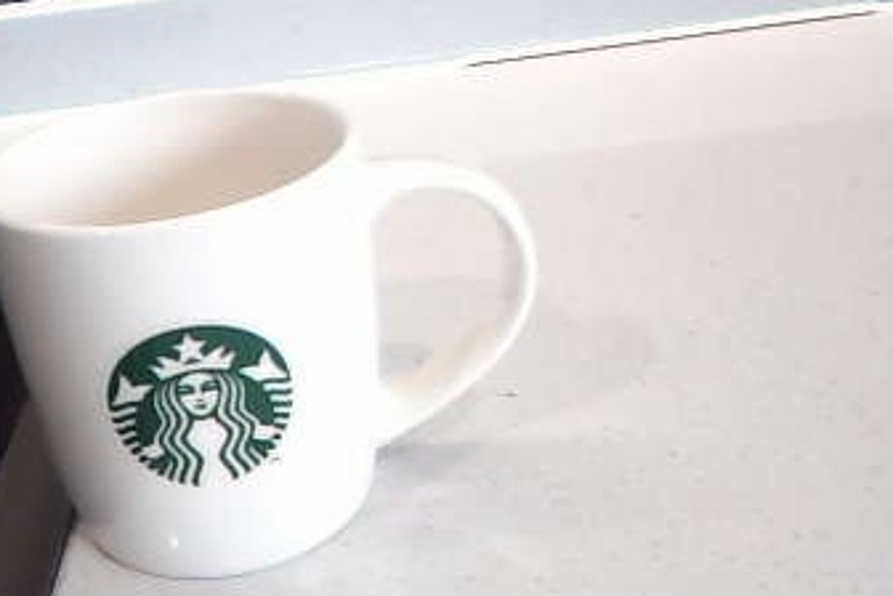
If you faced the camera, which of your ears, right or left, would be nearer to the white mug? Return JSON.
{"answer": "right"}

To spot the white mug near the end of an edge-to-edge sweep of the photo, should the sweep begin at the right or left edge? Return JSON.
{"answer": "right"}

